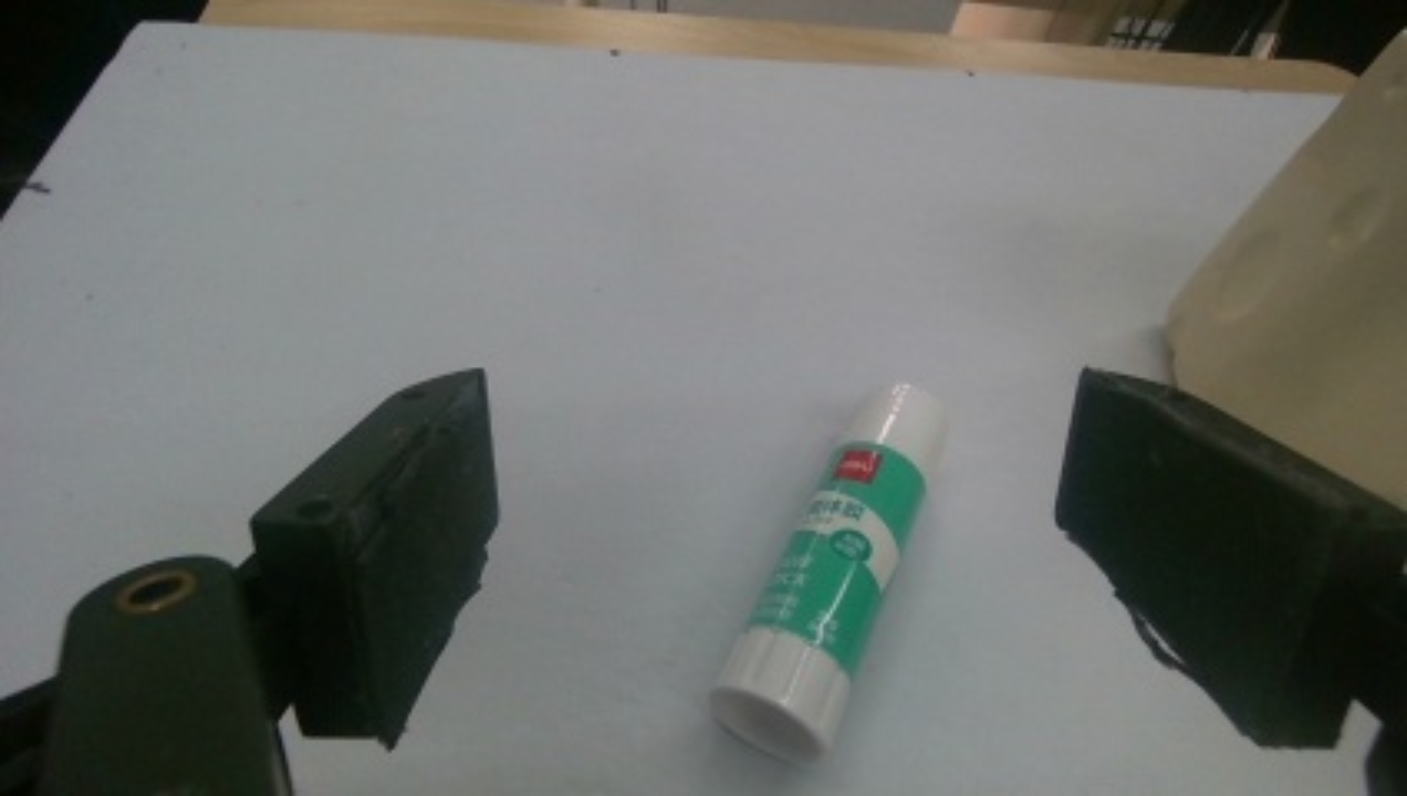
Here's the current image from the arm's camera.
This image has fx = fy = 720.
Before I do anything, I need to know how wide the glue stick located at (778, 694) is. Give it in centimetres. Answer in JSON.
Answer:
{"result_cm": 2.2}
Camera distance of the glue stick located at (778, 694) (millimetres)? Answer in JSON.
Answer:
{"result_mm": 133}
